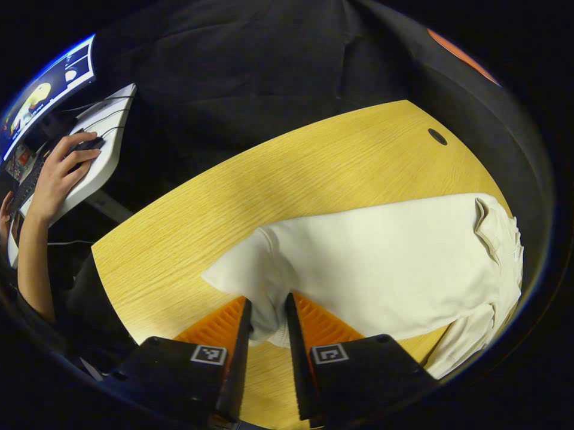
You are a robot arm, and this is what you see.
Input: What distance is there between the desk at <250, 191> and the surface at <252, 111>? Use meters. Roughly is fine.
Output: Roughly 0.50 meters
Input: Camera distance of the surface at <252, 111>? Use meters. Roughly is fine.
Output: Roughly 0.53 meters
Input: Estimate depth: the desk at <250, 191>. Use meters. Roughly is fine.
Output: Roughly 0.19 meters
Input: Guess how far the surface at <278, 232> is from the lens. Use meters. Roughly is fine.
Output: Roughly 0.16 meters
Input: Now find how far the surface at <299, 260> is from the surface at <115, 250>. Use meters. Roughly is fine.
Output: Roughly 0.19 meters
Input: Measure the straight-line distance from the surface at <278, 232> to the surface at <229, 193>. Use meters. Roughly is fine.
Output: Roughly 0.07 meters
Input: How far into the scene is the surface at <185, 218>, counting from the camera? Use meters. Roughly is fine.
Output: Roughly 0.17 meters
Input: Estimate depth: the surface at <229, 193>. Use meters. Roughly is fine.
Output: Roughly 0.18 meters
